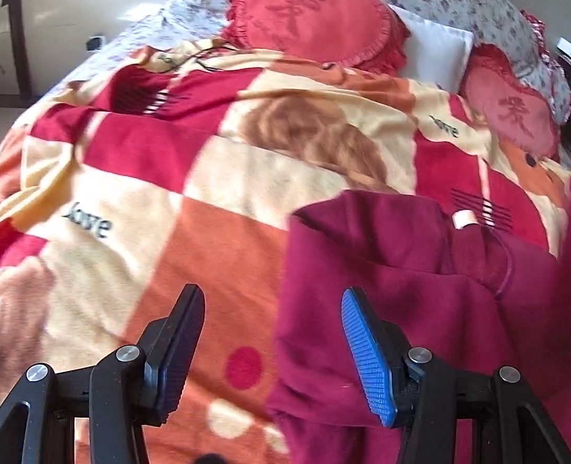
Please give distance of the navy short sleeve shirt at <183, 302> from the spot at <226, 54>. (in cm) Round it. not visible
What's the distance from my viewpoint to the spot at <73, 328>, in cm? Round it. 19
Say which is nearer to the lens: the checked blanket at <151, 190> or the spot at <481, 320>. spot at <481, 320>
